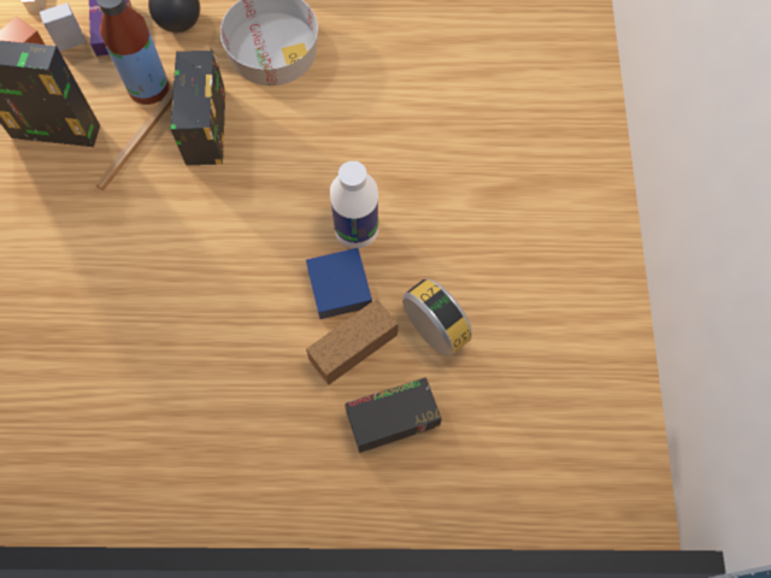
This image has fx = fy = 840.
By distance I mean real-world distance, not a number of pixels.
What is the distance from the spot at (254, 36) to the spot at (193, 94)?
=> 6.9 in.
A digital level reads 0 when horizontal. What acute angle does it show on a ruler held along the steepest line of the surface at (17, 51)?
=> 0°.
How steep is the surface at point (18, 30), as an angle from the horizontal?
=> 0°.
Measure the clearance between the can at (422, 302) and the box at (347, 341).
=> 0.8 in.
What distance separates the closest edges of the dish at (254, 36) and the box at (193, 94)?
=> 1.0 in.
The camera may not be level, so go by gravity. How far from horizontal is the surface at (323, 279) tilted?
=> 0°.
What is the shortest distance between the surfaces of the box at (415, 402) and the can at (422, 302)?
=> 1.3 in.
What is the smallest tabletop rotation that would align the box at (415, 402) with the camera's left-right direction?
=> 18°.
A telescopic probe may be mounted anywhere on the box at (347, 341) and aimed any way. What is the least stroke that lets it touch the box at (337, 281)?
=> 0.3 in.
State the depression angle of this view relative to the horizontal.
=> 67°.
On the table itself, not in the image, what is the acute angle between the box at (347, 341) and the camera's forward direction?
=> 53°.
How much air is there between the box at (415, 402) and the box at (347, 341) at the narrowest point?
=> 1.4 in.
